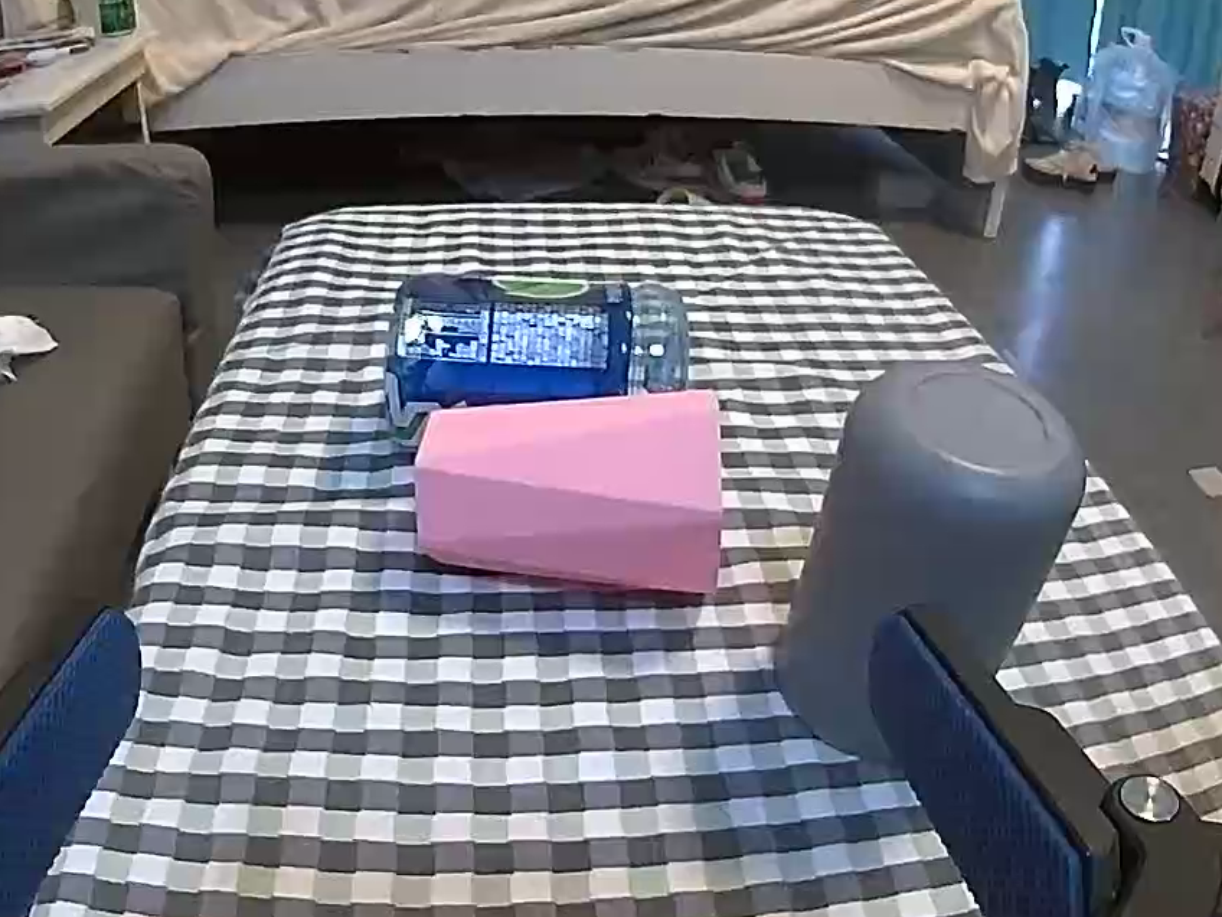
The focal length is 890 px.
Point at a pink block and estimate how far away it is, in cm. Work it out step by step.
Pixel: (604, 492)
Endpoints: (417, 492), (719, 492)
Apparent span = 719 - 417 = 302 px
Physical span: about 9.5 cm
Distance = focal length * physical span / apparent span = 890 * 9.5 / 302 = 28.0 cm
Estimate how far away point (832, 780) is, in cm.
22.3
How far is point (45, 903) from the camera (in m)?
0.181
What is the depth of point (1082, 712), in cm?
23.0
